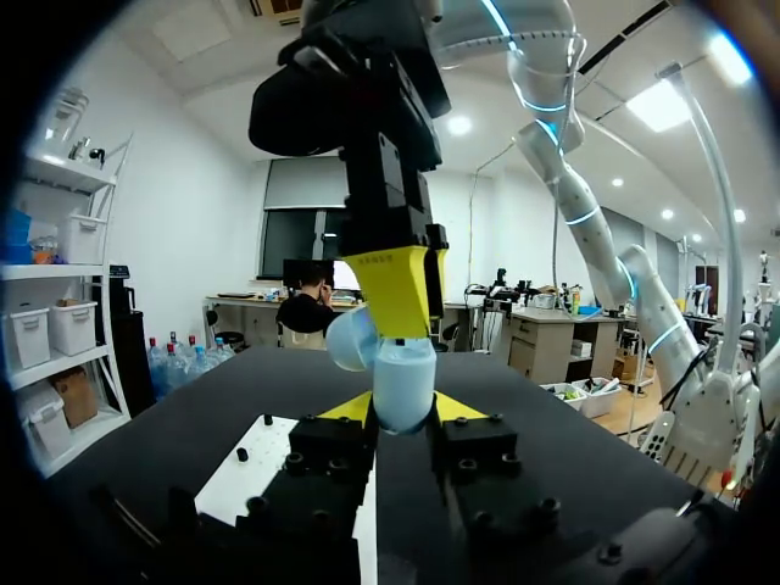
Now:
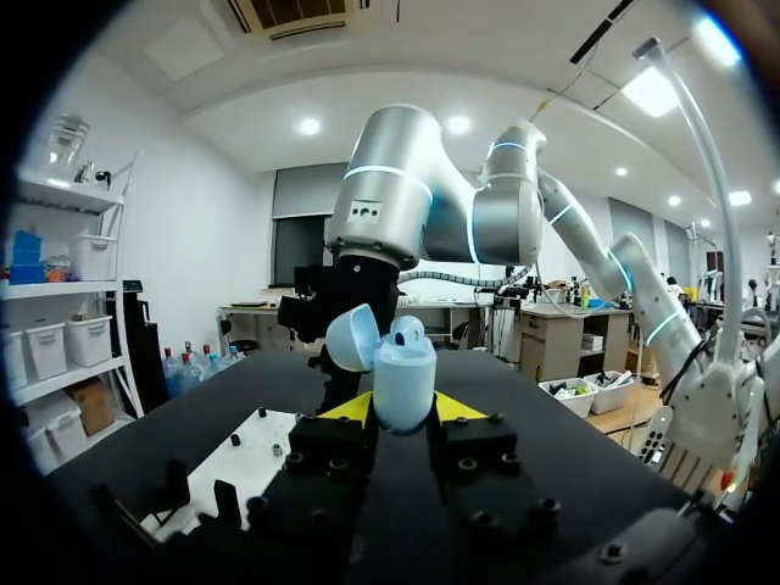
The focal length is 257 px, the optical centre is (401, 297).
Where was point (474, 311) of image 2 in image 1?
[463, 312]
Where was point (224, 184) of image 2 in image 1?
[218, 171]
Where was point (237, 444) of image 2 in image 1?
[243, 456]
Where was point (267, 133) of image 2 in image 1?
hidden
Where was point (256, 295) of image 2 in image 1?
[243, 286]
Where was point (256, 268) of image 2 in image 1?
[245, 259]
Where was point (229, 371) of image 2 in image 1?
[223, 367]
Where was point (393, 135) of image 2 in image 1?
moved
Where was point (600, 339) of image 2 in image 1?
[588, 346]
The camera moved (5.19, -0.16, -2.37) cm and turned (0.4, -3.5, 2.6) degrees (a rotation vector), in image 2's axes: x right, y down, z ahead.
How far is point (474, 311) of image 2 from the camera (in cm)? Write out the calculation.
Same point in image 1: (463, 312)
Lens distortion: small
With the camera's turn undone = (463, 312) rotated by (-0.4, 3.5, -2.6) degrees = (481, 311)
Disparity in x = 481 - 474 = 7 px, too small to triangulate
Depth ~ 259.0 cm
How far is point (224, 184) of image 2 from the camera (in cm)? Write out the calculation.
Same point in image 1: (218, 171)
Lens distortion: too large to triangulate
Depth ~ 213.9 cm
